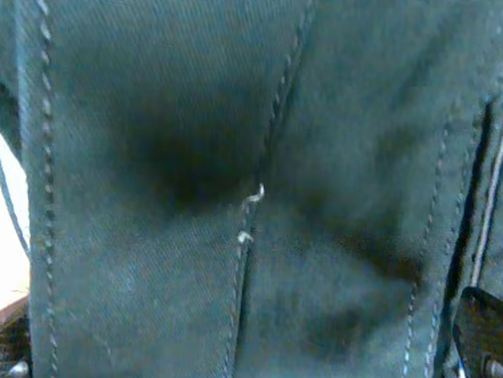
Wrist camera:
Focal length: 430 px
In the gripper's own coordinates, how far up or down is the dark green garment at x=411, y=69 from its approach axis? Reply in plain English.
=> The up/down move of the end effector in its own frame that lines it up with the dark green garment at x=411, y=69 is 0.05 metres up.
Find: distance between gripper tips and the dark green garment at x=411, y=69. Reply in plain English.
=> The distance from the fingertips to the dark green garment is 0.06 metres.
